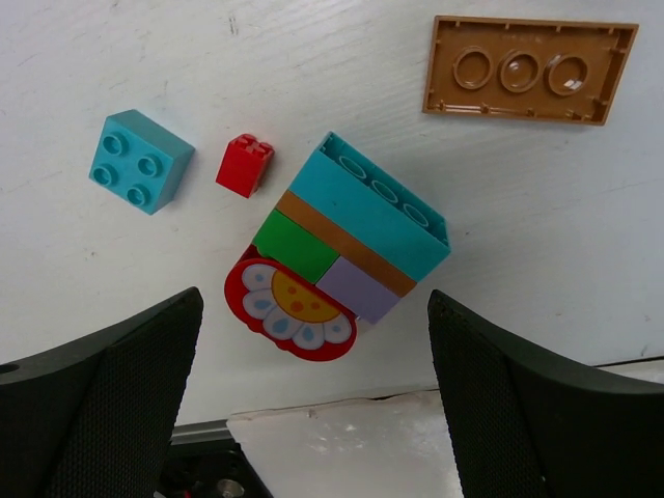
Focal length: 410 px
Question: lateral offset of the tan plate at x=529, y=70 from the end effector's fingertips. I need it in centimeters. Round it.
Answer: 8 centimeters to the right, approximately.

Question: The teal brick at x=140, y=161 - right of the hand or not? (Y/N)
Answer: N

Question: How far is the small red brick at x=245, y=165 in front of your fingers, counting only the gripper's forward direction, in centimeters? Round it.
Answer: Roughly 5 centimeters ahead of the tips.

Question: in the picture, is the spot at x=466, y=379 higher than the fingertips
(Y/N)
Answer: N.

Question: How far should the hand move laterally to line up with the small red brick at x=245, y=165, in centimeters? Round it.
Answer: 3 centimeters to the left or so.

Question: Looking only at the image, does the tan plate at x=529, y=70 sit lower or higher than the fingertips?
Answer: The tan plate at x=529, y=70 is higher in the image.

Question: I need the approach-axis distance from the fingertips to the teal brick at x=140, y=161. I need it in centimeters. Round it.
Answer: 5 centimeters.

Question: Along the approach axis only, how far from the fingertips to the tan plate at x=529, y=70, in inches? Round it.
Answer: Close to 2 inches.

